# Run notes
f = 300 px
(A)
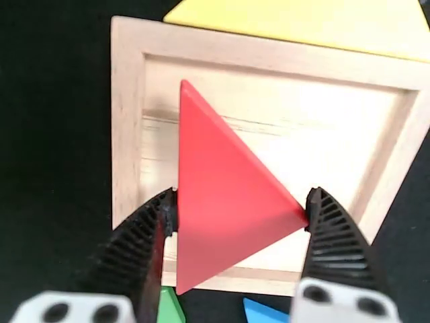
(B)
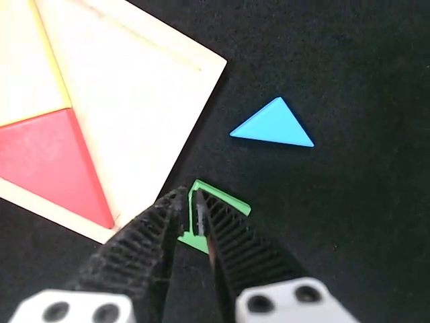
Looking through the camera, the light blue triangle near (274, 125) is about 16.5 cm away.
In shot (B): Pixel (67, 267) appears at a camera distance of 17.6 cm.
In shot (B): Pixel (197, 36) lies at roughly 16.2 cm from the camera.
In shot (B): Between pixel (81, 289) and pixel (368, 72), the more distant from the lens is pixel (368, 72).
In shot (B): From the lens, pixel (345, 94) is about 17.4 cm away.
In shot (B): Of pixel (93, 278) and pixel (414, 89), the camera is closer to pixel (93, 278).
